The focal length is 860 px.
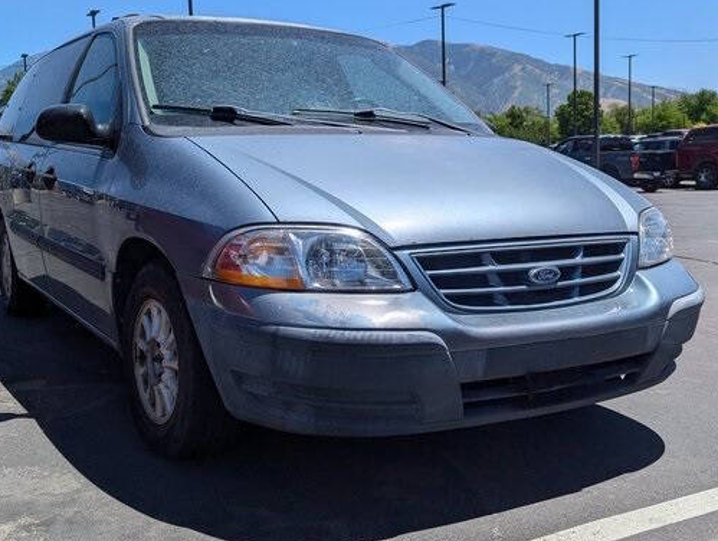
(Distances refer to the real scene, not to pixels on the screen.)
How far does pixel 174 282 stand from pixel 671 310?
1.86m

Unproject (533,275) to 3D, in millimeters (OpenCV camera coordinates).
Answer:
(596, 17, 2980)

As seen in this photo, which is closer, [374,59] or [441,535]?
[441,535]

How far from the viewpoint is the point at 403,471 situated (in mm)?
3392

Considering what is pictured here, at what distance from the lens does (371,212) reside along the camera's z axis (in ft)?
9.60

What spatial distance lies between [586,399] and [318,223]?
1.17 meters

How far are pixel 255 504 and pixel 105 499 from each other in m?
0.55

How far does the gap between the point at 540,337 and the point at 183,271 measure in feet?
4.11

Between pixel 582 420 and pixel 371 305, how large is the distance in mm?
1684

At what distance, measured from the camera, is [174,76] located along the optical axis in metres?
3.88

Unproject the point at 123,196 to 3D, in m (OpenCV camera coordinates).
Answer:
(-0.98, -0.31, 3.54)

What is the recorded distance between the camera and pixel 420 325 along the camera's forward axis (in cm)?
274

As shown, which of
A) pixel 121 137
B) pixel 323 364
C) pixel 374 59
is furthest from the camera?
pixel 374 59

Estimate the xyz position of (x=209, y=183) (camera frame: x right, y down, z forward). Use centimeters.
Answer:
(-54, -31, 306)

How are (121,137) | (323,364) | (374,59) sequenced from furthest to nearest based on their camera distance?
(374,59)
(121,137)
(323,364)

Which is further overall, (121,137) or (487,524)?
(121,137)

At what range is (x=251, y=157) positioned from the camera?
3224 mm

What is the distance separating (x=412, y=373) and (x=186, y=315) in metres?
0.89

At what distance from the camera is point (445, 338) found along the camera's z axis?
109 inches

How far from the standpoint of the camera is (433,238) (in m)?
2.89

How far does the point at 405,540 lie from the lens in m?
2.83

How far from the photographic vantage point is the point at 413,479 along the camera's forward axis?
3310 mm

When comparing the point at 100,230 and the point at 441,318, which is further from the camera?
the point at 100,230
